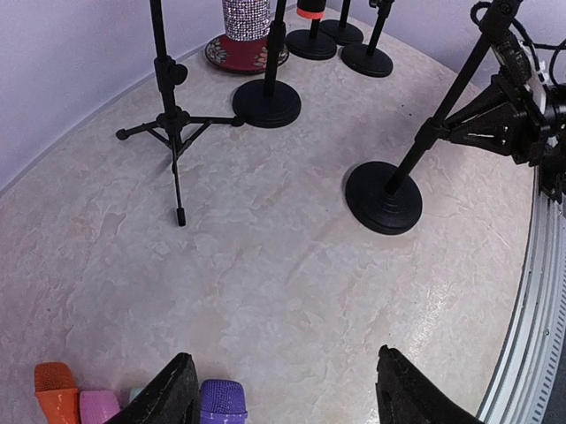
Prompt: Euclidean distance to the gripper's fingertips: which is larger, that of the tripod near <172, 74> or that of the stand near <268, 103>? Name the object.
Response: the stand

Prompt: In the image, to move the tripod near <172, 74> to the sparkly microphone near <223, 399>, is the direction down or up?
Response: down

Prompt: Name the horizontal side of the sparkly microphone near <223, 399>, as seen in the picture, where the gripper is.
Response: right

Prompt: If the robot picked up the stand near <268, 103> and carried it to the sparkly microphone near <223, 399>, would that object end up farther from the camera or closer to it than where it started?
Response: closer

